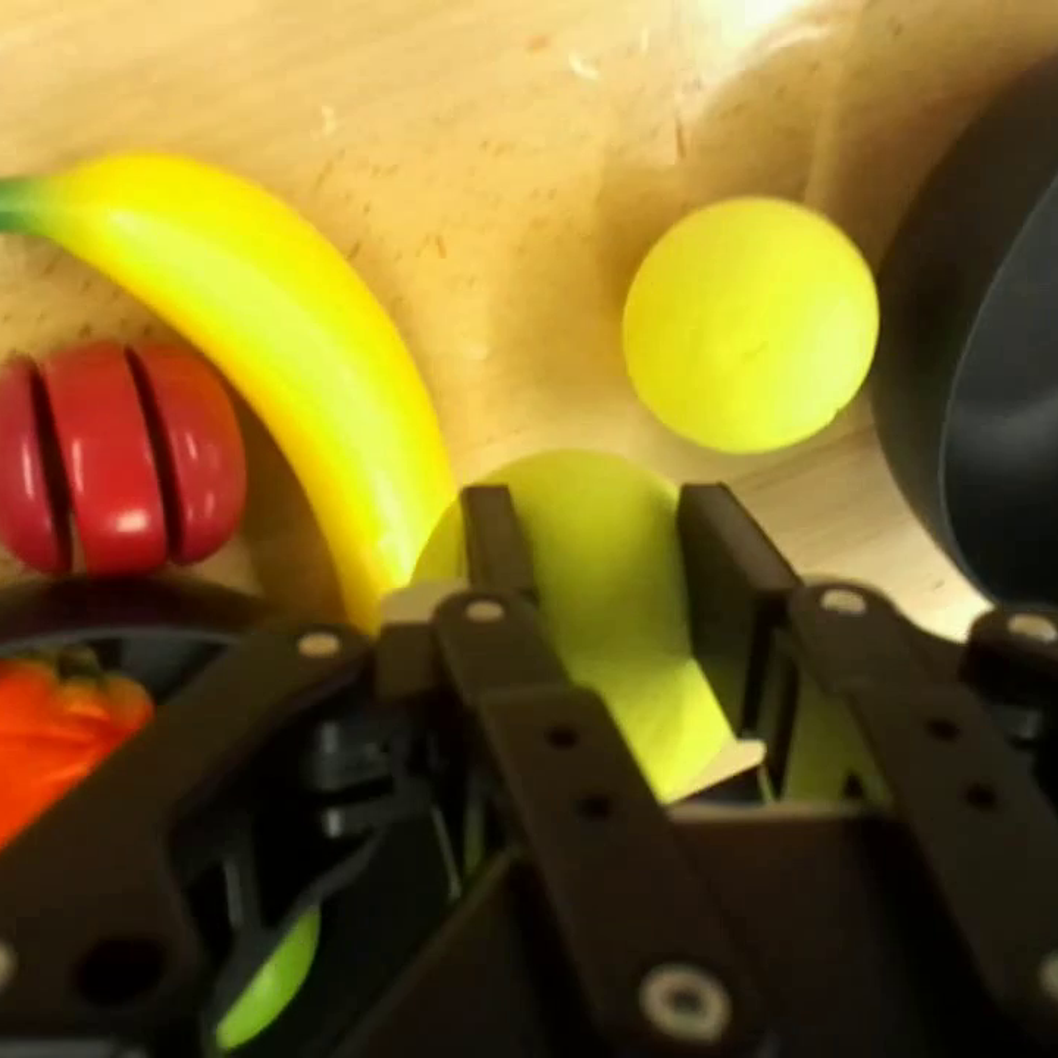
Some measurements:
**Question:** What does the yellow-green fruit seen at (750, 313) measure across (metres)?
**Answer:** around 0.054m

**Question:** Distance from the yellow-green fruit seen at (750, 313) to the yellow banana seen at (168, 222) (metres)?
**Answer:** around 0.119m

